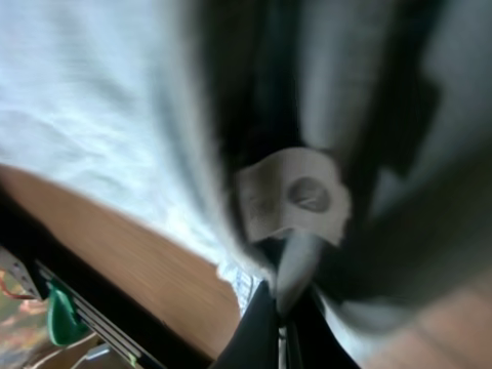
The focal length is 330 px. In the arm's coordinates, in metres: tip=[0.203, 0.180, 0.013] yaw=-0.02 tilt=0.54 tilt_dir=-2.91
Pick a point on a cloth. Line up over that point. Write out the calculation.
Cloth: at (461, 60)
Spot straight below the gripper: (320, 246)
Offset right in the picture ~ 0.027 m
Offset up in the picture ~ 0.066 m
Picture right, in the arm's axes = (cos(yaw), sin(yaw)) = (cos(-0.02), sin(-0.02)) = (1.000, -0.020)
Picture up, in the arm's axes = (-sin(yaw), cos(yaw)) = (0.020, 1.000)
Move = offset right * picture right + offset up * picture up = 0.027 * (1.000, -0.020) + 0.066 * (0.020, 1.000) = (0.028, 0.065) m
Goal = tip + move = (0.203, 0.180) + (0.028, 0.065) = (0.231, 0.245) m
Distance to move = sqrt(0.028**2 + 0.065**2) = 0.071 m
Lined up before the move (within 0.02 m)? 0.071 >= 0.02, so no
